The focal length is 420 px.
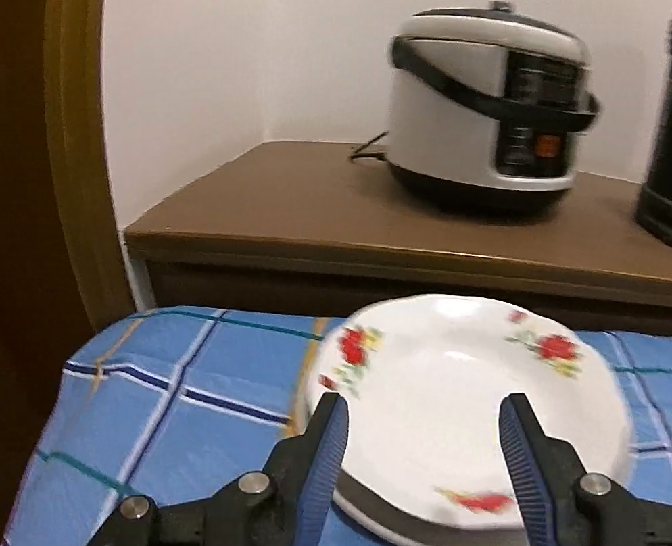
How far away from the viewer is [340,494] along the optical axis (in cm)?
17.5

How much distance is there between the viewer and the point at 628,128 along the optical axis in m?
0.56

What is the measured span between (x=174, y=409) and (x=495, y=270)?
0.838ft

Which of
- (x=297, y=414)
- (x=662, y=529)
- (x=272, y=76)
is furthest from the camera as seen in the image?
(x=272, y=76)

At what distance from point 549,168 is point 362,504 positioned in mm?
333

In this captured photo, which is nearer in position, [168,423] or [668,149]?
[168,423]

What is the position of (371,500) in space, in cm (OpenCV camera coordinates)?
(1.2, 10.1, 16.6)

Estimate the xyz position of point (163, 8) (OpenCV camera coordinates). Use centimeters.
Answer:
(-18.9, -26.4, 33.4)

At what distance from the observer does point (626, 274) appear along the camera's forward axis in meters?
0.29

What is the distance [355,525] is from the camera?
0.555 ft

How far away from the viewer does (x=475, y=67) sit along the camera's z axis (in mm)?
307

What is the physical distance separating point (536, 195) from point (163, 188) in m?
0.39

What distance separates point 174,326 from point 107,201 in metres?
0.13

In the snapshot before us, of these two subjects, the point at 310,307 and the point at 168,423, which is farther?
the point at 310,307

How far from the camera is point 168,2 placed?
33.8 centimetres

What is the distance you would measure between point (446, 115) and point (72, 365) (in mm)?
374

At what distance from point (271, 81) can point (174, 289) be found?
0.43 m

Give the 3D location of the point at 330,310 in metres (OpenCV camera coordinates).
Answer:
(-0.005, 0.032, 0.357)

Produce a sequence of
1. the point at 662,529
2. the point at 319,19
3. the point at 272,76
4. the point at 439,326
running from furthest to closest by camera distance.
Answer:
the point at 272,76 > the point at 319,19 > the point at 439,326 > the point at 662,529

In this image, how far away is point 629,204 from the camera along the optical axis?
47.5cm

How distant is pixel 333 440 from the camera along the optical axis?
4.10 inches

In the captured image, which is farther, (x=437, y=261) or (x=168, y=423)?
(x=437, y=261)

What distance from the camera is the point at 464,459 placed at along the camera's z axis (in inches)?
7.77
